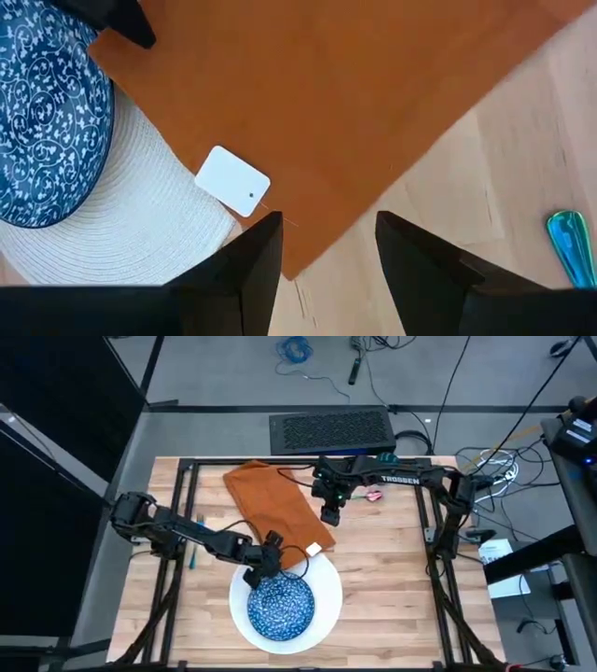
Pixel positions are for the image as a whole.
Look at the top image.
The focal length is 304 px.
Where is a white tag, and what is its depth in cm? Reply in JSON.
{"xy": [234, 180], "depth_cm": 22.7}
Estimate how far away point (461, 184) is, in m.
0.190
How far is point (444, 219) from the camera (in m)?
0.193
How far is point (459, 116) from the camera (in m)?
0.188
